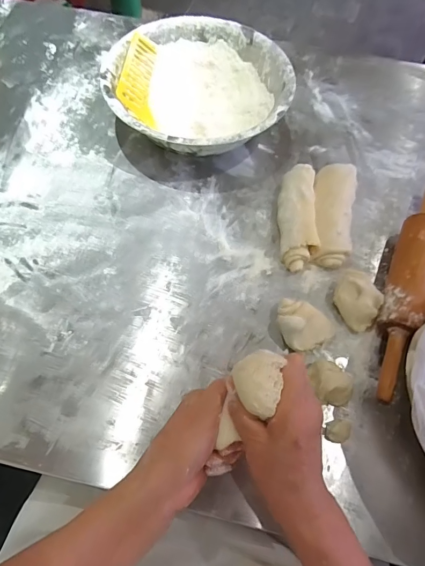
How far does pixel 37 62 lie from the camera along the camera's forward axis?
0.693 m

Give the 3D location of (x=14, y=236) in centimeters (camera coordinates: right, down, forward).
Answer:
(-27.8, -6.5, 53.0)

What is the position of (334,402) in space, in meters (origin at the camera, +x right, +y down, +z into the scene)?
(0.142, 0.139, 0.438)

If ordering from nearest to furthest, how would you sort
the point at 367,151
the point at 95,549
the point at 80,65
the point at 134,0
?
the point at 95,549
the point at 367,151
the point at 80,65
the point at 134,0

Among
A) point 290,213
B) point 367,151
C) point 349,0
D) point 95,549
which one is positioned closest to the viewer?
point 95,549

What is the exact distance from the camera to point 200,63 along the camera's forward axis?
25.31 inches

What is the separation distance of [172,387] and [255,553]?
0.735 ft

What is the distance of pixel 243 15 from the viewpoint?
218.6 centimetres

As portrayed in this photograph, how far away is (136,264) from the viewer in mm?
513

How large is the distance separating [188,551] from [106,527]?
0.755 ft

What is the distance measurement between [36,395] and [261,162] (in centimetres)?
45.9

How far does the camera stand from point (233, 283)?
0.506m

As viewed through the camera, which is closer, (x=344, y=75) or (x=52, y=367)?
(x=52, y=367)

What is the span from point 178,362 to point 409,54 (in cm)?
233.0

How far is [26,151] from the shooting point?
0.599m

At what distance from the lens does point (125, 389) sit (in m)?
0.441

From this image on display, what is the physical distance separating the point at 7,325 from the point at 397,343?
1.556ft

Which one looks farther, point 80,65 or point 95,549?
point 80,65

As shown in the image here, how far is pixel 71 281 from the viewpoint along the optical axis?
501mm

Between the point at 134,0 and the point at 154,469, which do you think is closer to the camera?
the point at 154,469

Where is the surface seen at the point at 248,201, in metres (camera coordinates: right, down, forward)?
(0.055, -0.123, 0.570)

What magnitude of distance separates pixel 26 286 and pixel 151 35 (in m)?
0.449

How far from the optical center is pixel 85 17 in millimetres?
752
